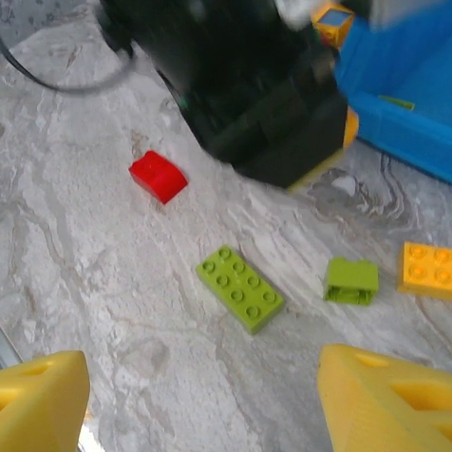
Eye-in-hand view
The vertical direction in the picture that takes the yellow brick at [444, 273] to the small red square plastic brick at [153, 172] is up.
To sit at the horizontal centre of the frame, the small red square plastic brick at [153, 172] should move right.
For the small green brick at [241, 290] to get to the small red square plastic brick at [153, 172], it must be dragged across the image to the left.
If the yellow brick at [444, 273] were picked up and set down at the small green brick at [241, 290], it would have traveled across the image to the left.
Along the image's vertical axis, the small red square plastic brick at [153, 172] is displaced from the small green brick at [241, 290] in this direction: up.
